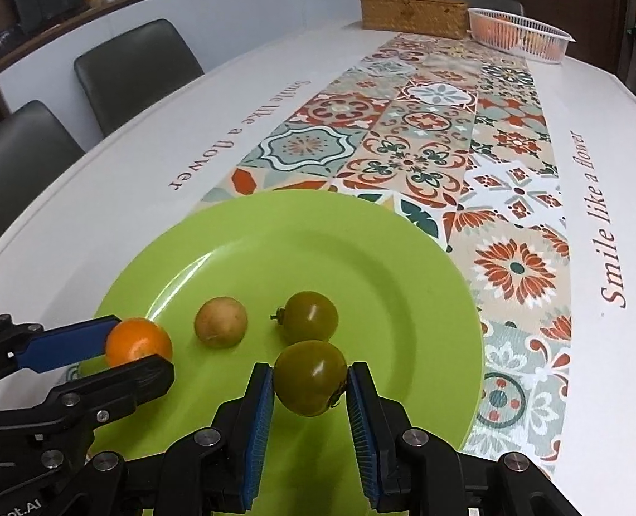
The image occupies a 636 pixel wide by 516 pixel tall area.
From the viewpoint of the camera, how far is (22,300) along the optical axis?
229mm

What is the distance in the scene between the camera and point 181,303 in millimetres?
197

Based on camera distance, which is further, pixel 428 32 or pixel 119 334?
pixel 428 32

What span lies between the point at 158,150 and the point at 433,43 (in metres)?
0.581

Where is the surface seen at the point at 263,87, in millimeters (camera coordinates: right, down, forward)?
(-79, -253, 459)

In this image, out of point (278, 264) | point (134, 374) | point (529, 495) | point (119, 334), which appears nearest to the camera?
point (529, 495)

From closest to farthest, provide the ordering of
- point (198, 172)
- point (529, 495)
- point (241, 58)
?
point (529, 495) → point (198, 172) → point (241, 58)

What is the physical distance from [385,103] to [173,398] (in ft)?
1.200

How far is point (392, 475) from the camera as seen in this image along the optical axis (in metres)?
0.066

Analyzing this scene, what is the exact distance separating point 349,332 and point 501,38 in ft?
2.438

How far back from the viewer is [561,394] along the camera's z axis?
0.451ft

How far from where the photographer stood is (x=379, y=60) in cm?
50.2

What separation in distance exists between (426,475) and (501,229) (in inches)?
8.01

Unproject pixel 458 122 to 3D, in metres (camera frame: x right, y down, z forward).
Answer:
(0.151, -0.147, 0.329)

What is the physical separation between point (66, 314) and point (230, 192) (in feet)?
0.557

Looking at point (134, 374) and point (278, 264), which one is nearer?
point (134, 374)

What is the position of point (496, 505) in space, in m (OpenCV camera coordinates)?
(0.042, 0.056, 0.056)

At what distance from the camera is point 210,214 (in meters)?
0.228

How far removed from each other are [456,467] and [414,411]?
74mm

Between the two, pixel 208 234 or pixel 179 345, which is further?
pixel 208 234

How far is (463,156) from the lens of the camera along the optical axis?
28.4 cm

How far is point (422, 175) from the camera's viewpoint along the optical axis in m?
0.266

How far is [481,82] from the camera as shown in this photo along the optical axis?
41.9 centimetres
